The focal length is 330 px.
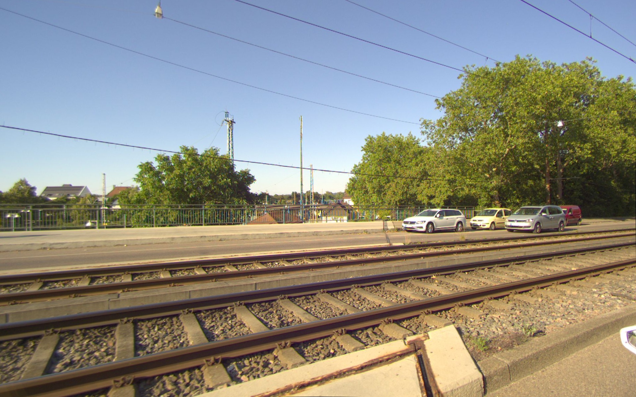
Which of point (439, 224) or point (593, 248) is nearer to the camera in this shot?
point (593, 248)

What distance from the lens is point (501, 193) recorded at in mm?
36066

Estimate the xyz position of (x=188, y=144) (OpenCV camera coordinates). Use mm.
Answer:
(-10358, -4307, 25683)

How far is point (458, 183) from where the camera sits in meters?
36.4

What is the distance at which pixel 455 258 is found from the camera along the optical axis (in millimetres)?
7899

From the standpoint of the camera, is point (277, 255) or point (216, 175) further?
point (216, 175)

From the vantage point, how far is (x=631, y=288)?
5160 millimetres

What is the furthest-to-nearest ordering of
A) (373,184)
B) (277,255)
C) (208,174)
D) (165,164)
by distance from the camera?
(373,184), (208,174), (165,164), (277,255)

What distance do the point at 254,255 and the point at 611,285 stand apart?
6847 mm

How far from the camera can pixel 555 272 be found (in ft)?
20.1

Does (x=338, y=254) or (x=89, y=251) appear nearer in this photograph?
(x=338, y=254)

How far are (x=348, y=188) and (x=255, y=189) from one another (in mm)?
46346

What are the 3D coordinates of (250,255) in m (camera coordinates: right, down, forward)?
(-1.69, 1.26, 7.86)

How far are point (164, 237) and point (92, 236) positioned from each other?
2.57 meters

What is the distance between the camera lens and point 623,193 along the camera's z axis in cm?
5133

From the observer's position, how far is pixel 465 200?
35.7 m

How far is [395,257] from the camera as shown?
8.06m

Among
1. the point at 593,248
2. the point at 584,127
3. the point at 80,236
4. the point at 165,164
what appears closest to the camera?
the point at 593,248

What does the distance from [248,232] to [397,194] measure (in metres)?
21.2

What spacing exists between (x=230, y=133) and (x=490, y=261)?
33.6 m

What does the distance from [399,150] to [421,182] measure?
99.7ft

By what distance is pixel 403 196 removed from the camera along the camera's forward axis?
38997 mm

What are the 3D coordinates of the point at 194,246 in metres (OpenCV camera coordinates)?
(-4.40, 1.52, 11.41)
